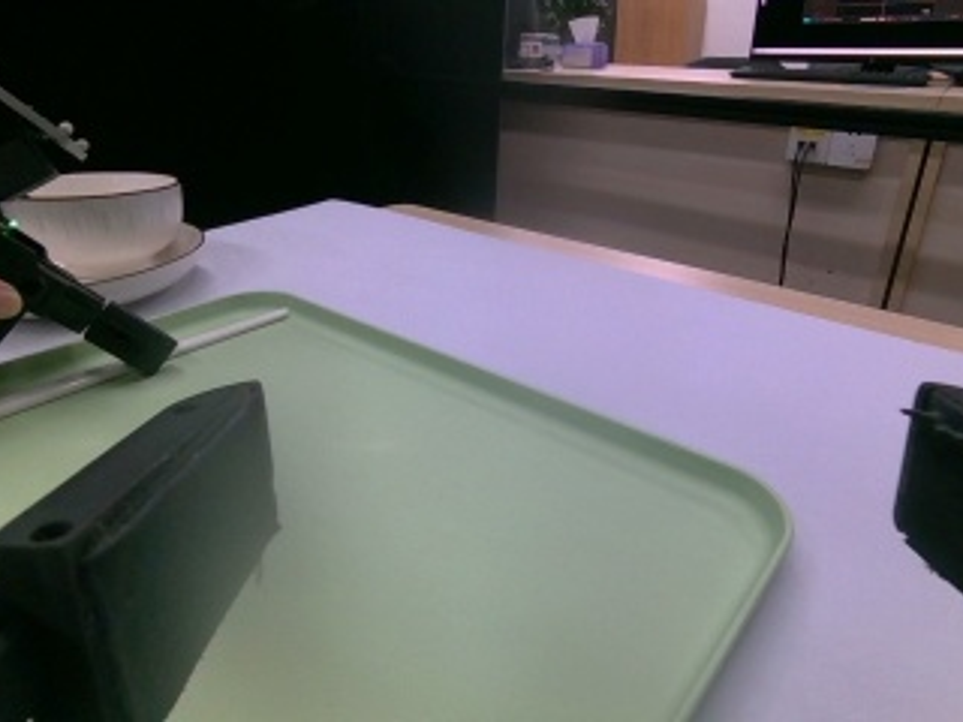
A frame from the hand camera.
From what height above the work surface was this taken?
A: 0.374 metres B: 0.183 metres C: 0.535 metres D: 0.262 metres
B
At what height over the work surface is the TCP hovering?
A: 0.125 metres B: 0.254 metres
A
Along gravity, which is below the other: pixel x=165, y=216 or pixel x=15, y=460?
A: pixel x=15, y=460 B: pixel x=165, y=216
A
